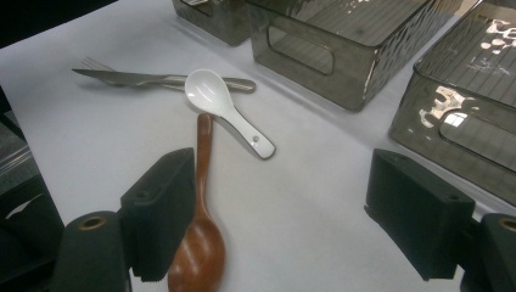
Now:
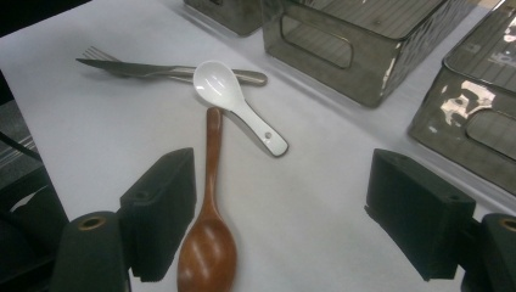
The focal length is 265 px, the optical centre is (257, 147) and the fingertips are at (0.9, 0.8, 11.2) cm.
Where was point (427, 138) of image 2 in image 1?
[407, 139]
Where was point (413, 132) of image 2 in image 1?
[393, 133]
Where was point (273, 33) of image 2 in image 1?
[261, 43]
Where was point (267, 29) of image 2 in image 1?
[255, 39]
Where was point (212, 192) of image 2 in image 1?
[202, 193]
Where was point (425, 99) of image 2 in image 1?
[401, 102]
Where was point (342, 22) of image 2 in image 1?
[323, 32]
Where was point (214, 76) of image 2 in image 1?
[205, 83]
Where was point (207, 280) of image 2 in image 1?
[196, 277]
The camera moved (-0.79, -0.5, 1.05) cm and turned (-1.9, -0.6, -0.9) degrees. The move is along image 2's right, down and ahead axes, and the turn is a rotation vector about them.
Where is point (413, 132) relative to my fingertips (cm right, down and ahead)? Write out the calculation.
Match in image 1: (393, 133)
Lens distortion: small
Without the rotation = (393, 133) rotated by (1.9, 0.6, 0.9) degrees = (397, 126)
Parallax in x = 397 − 413 = -16 px
Pixels from centre = 397 − 257 = 140 px
Depth = (focal length × move right − pixels from centre × move ahead) ÷ parallax = (265 × (-0.79) − 140 × 1.05) ÷ (-16) = (-209.35 − 147) ÷ (-16) = -356.35 ÷ (-16) = 22.3 cm
Right of the camera = (x − centre x) × depth ÷ focal length = (413 − 257) × 22.3 ÷ 265 = 13.1 cm
Down from the camera = (y − centre y) × depth ÷ focal length = (132 − 147) × 22.3 ÷ 265 = -1.3 cm
From the fingertips = (right, down, depth) − fingertips = (13.1, -1.3, 22.3) − (0.9, 0.8, 11.2) = (12.2, -2.1, 11.1) cm
Between the fingers? no
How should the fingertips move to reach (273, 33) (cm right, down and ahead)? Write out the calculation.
Match in image 1: (261, 43)
Lens distortion: small
Without the rotation = (261, 43) rotated by (1.9, 0.6, 0.9) degrees = (266, 33)
Parallax in x = 266 − 273 = -7 px, too small to triangulate
Depth by eye ≈ 28.4 cm
Right of the camera = (x − centre x) × depth ÷ focal length = (273 − 257) × 28.4 ÷ 265 = 1.7 cm
Down from the camera = (y − centre y) × depth ÷ focal length = (33 − 147) × 28.4 ÷ 265 = -12.2 cm
From the fingertips = (right, down, depth) − fingertips = (1.7, -12.2, 28.4) − (0.9, 0.8, 11.2) = (0.8, -13.0, 17.2) cm
Between the fingers? no
